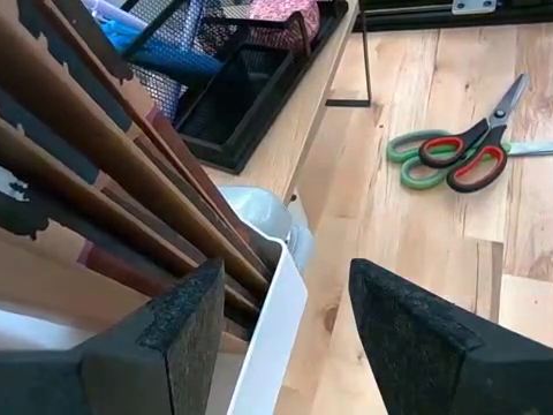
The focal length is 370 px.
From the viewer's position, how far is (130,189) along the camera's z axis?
9.3cm

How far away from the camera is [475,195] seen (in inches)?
15.24

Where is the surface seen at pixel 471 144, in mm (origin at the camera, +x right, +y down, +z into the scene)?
(202, -65, 397)

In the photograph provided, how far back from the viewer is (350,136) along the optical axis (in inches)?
18.47

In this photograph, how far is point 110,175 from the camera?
0.292 feet

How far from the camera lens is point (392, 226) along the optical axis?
39.2cm

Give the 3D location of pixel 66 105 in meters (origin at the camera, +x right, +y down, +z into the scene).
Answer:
(-0.041, -0.020, 0.070)

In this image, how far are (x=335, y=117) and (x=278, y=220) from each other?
1.063ft

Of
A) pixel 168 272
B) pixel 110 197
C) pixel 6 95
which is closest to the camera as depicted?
pixel 6 95

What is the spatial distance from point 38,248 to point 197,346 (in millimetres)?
35

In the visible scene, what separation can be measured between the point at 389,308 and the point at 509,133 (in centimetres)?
41.6

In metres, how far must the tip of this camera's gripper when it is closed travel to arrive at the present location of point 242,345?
0.064

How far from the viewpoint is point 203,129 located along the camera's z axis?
29.9 cm

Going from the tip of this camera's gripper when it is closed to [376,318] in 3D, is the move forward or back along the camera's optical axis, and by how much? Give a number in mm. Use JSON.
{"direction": "back", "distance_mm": 20}

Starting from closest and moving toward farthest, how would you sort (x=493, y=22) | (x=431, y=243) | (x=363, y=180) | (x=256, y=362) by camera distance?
(x=256, y=362), (x=431, y=243), (x=363, y=180), (x=493, y=22)

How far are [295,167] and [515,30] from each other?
0.415 meters

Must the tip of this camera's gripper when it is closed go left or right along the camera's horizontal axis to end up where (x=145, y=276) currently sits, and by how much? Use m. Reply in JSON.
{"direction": "left", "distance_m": 0.039}

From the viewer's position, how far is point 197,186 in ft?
0.375

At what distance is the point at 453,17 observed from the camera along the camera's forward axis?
1.706 feet

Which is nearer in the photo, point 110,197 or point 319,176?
point 110,197

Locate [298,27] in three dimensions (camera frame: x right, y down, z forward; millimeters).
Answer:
(17, -142, 295)

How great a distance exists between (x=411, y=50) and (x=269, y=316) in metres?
0.485

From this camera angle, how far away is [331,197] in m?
0.430

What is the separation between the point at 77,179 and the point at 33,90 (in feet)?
0.059

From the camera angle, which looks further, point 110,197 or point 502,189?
point 502,189

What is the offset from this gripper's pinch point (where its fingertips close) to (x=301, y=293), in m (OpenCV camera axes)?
(0.010, 0.029, 0.102)

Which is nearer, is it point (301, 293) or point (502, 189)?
point (301, 293)
